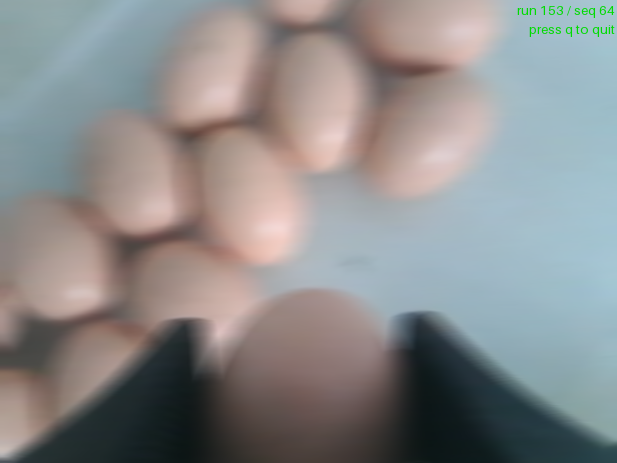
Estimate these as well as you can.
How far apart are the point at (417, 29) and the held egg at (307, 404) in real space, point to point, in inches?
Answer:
6.7
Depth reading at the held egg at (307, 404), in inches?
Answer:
3.7
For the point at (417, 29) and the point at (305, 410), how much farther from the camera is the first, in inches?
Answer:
4.8
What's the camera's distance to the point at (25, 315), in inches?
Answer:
9.6
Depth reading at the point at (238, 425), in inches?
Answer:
3.8
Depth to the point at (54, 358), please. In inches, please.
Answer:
9.5
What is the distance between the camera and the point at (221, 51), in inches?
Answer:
8.5
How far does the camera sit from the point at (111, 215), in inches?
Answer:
8.3
